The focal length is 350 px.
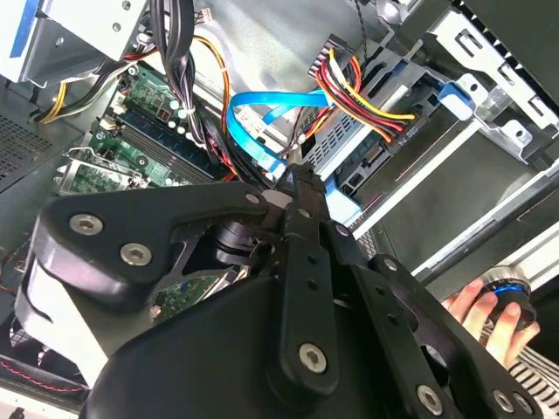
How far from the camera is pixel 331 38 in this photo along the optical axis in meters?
0.171

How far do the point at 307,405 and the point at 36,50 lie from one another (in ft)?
0.607

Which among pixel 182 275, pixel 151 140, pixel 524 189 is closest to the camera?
pixel 182 275

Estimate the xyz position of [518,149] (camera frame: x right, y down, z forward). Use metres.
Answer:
(0.123, -0.030, 0.176)

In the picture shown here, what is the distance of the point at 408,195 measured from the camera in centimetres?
29.3

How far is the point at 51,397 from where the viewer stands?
28.5 cm

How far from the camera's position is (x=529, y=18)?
0.427 ft

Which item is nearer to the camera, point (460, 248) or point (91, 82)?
point (460, 248)

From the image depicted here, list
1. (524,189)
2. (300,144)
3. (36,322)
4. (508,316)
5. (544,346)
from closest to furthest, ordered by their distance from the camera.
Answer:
(36,322), (524,189), (300,144), (508,316), (544,346)

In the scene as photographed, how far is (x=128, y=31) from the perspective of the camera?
14.7cm

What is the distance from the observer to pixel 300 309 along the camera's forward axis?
0.072m

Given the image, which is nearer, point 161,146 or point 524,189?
point 524,189

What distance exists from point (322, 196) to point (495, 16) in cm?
9.5

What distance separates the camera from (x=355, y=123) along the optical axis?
7.81 inches

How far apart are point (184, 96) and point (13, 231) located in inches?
8.49

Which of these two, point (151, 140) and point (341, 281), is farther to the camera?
point (151, 140)

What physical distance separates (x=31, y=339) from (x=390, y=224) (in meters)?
0.333

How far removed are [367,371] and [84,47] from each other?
222 mm

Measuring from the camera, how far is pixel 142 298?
0.068 metres

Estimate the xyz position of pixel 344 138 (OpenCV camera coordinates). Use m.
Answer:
(0.039, -0.040, 0.200)

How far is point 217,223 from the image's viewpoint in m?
0.102

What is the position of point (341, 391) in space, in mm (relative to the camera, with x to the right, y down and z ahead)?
(12, 36, 67)

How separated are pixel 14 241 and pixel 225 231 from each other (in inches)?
13.12
